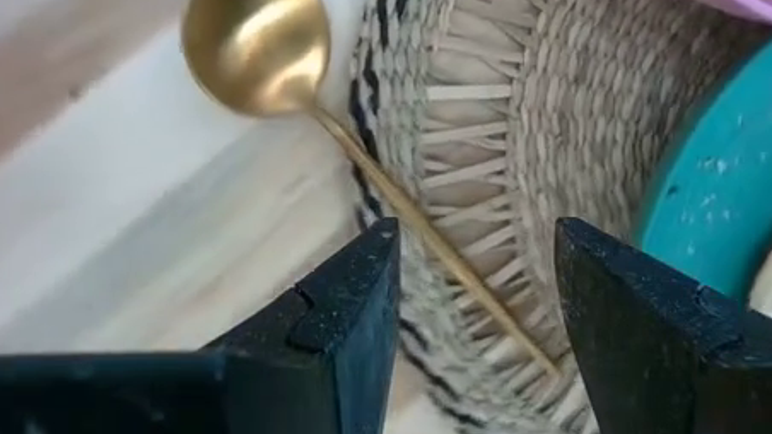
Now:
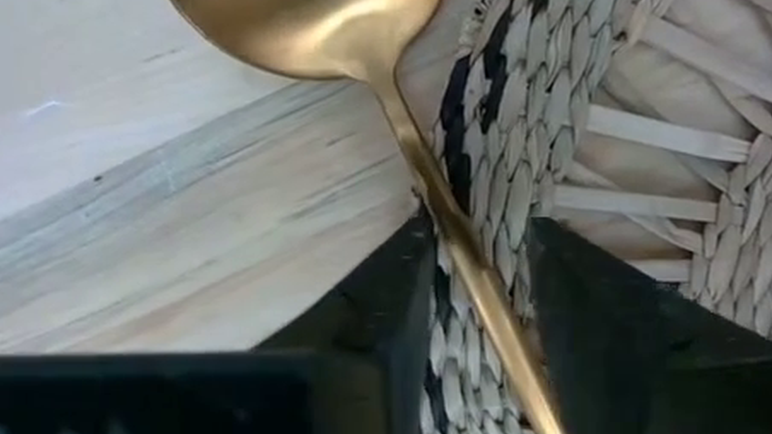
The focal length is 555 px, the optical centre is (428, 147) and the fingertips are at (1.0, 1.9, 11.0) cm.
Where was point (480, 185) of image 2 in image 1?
[382, 144]
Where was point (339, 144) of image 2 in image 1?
[297, 147]
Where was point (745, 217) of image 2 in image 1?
[522, 124]
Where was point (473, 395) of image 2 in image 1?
[414, 272]
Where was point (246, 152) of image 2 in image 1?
[246, 165]
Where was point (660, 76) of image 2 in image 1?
[456, 63]
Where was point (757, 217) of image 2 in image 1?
[527, 122]
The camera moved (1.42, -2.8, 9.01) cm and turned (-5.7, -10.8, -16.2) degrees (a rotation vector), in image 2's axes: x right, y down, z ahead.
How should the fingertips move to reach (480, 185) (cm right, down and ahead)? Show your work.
Match in image 1: (382, 144)
Lens distortion: small
With the camera's turn undone = (382, 144) rotated by (5.7, 10.8, 16.2) degrees = (496, 91)
Parallax in y = 91 - 185 = -94 px
Pixels from centre = 91 - 147 = -56 px
Depth = (focal length * move down - pixels from centre * move ahead) / parallax = (555 * (-2.8) - (-56) * 9.01) / (-94) = (-1554 - (-504.56)) / (-94) = -1049.44 / (-94) = 11.2 cm
Right of the camera = (x - centre x) * depth / focal length = (480 - 428) * 11.2 / 555 = 1.0 cm
Down from the camera = (y - centre y) * depth / focal length = (185 - 147) * 11.2 / 555 = 0.8 cm
From the fingertips = (right, down, depth) - fingertips = (1.0, 0.8, 11.2) - (1.0, 1.9, 11.0) = (0.0, -1.1, 0.2) cm
Between the fingers? maybe
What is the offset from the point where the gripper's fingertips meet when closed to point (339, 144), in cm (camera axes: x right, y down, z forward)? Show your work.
Match in image 1: (297, 147)
Lens distortion: small
With the camera's turn undone = (297, 147) rotated by (5.7, 10.8, 16.2) degrees = (415, 71)
Parallax in x = 415 - 339 = 76 px
Pixels from centre = 415 - 428 = -13 px
Depth = (focal length * move right - pixels from centre * move ahead) / parallax = (555 * 1.42 - (-13) * 9.01) / 76 = (788.1 - (-117.13)) / 76 = 905.23 / 76 = 11.9 cm
Right of the camera = (x - centre x) * depth / focal length = (339 - 428) * 11.9 / 555 = -1.9 cm
Down from the camera = (y - centre y) * depth / focal length = (144 - 147) * 11.9 / 555 = -0.1 cm
From the fingertips = (right, down, depth) - fingertips = (-1.9, -0.1, 11.9) - (1.0, 1.9, 11.0) = (-2.9, -2.0, 0.9) cm
Between the fingers? no
